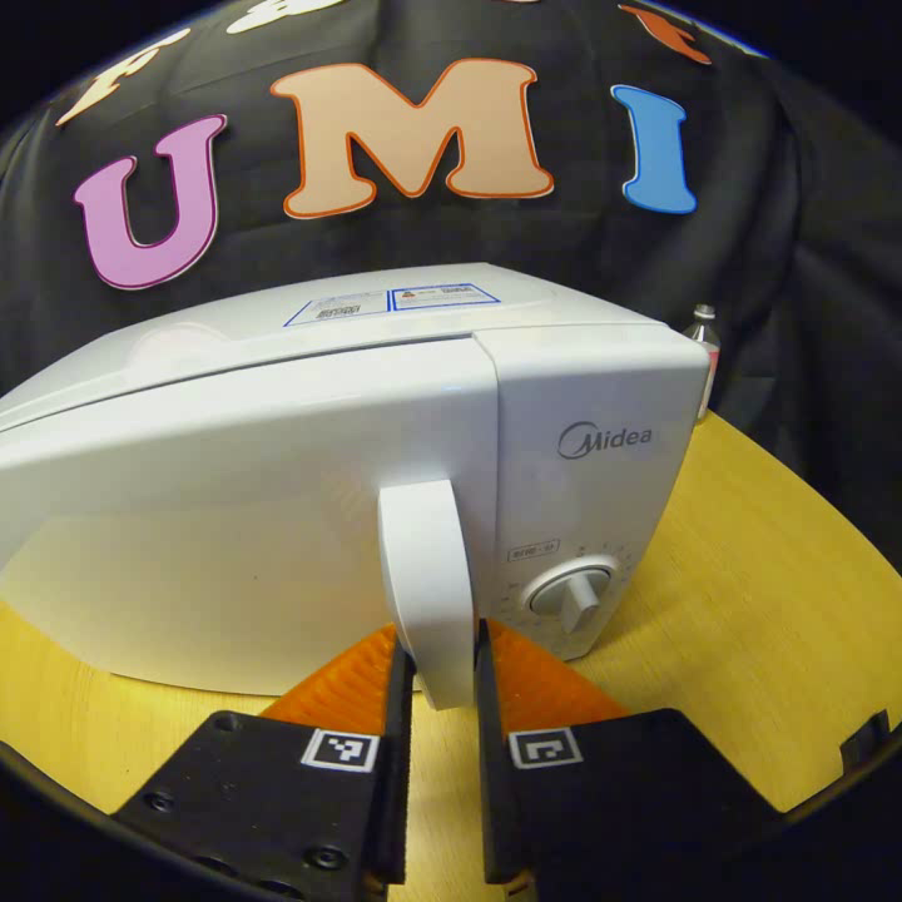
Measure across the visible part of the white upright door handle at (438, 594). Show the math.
Real size ≈ 2.1 cm
Opposite edges: (391, 602), (472, 589)
Size in pixels = √((472 − 391)² + (602 − 589)²) = 82 px
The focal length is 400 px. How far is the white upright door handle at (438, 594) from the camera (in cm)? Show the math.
Distance from the camera = focal length × real size ÷ size in pixels = 400 × 2.1 ÷ 82 = 10.2 cm
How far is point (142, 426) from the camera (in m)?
0.09
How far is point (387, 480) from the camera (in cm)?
10.6
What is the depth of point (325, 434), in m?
0.10
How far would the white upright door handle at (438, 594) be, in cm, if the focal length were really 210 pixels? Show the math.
Distance from the camera = focal length × real size ÷ size in pixels = 210 × 2.1 ÷ 82 = 5.4 cm
